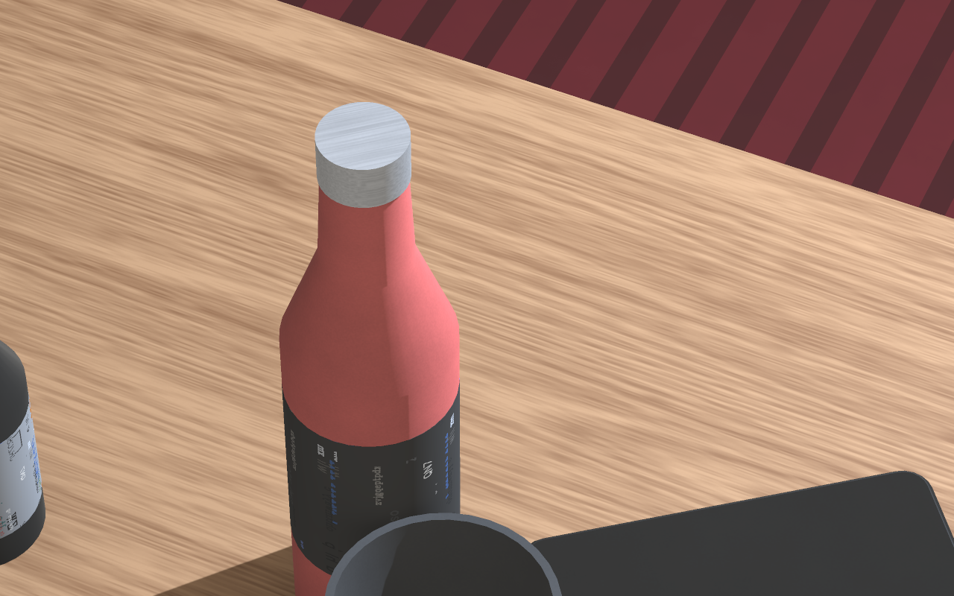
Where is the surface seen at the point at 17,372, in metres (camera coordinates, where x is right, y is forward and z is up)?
(-0.162, 1.192, -0.026)

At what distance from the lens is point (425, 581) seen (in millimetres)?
1170

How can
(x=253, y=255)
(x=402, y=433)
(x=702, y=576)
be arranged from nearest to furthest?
(x=402, y=433) < (x=702, y=576) < (x=253, y=255)

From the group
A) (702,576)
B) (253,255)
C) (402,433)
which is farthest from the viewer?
(253,255)

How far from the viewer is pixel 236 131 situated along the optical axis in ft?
4.545

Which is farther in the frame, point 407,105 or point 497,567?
point 407,105

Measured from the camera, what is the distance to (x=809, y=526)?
123.8 centimetres

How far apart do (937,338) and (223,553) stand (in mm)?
290

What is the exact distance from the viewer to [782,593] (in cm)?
121.7

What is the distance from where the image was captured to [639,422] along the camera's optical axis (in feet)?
4.205

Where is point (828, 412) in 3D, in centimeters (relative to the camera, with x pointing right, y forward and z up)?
(13.3, 128.5, -4.3)

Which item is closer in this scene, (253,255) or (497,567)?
(497,567)

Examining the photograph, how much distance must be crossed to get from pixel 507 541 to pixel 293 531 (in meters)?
0.085

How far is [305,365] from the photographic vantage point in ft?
3.642

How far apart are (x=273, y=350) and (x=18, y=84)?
18.4cm

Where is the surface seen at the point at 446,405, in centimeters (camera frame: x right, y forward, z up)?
(-1.0, 113.1, -3.6)

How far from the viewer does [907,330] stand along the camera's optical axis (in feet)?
4.308

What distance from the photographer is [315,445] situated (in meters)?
1.133

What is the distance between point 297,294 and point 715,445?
22.6cm

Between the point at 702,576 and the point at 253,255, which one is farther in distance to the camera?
the point at 253,255

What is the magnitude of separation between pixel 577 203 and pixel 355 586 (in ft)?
0.860

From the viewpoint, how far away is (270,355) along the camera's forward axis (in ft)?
4.278
